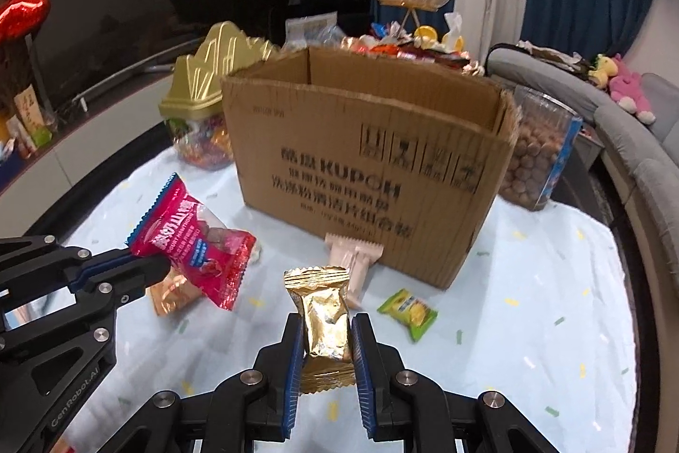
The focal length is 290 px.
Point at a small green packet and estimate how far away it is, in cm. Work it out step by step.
Position in the image: (409, 314)
Opposite edges: (399, 323), (419, 298)
Size in pixels = √((419 - 399)² + (323 - 298)²) = 32 px
Real size ≈ 2.5 cm
Depth = focal length · real size / size in pixels = 290 · 2.5 / 32 = 22.7 cm
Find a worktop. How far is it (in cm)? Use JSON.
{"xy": [560, 320], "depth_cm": 21.2}
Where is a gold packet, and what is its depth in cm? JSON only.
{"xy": [326, 320], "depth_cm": 11.8}
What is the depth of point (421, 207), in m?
0.195
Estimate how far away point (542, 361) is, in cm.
18.9
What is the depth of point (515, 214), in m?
0.311
